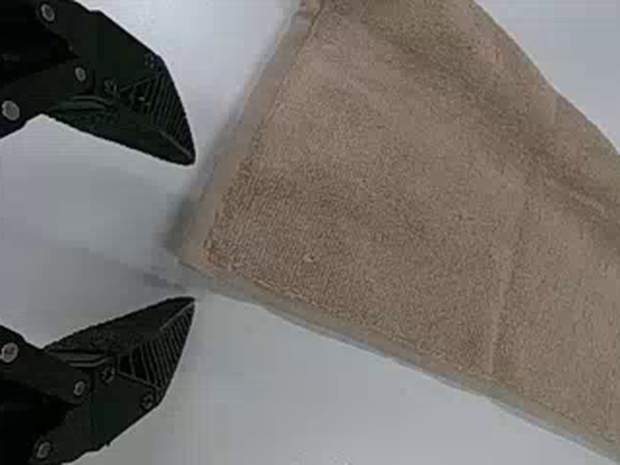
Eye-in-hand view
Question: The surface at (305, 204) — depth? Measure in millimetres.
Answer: 222

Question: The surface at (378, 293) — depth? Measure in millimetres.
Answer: 229

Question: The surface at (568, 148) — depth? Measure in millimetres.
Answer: 289

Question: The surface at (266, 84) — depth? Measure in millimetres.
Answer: 232

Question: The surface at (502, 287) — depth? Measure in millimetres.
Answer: 260

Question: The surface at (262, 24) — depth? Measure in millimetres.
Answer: 243

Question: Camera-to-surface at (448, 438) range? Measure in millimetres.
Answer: 231

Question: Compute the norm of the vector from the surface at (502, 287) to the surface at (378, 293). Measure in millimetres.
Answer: 91

